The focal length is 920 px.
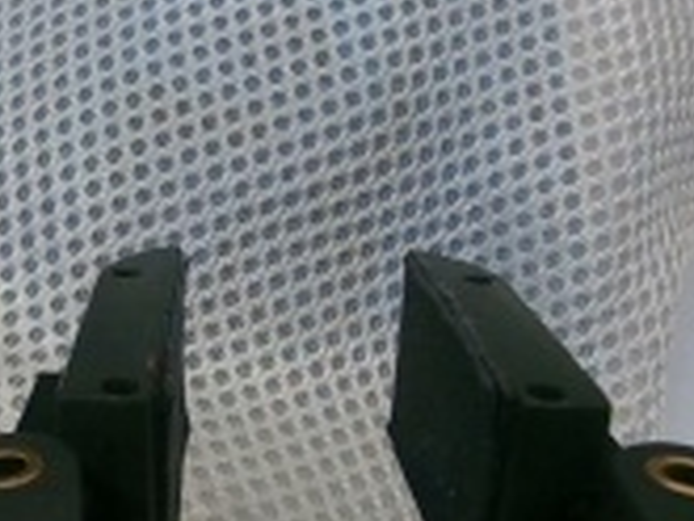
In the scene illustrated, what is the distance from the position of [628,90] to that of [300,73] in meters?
0.06

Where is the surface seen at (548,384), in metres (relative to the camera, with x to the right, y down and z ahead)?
(0.017, 0.011, 0.080)

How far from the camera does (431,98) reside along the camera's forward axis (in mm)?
158

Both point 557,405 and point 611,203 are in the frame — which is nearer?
point 557,405

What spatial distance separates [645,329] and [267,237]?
62 mm

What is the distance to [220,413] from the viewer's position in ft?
0.42

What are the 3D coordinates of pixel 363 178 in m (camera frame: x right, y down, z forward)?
(0.002, -0.013, 0.152)

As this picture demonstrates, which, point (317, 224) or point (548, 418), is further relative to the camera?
point (317, 224)

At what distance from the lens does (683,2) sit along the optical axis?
176mm

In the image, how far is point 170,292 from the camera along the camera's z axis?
95 millimetres

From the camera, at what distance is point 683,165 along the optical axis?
0.571 feet

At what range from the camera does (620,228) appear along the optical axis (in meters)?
0.16

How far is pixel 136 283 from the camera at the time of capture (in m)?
0.10

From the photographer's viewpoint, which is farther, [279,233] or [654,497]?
[279,233]

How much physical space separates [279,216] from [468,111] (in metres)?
0.04

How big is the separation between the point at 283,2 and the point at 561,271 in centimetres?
6.4

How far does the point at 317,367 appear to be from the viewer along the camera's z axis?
0.14m

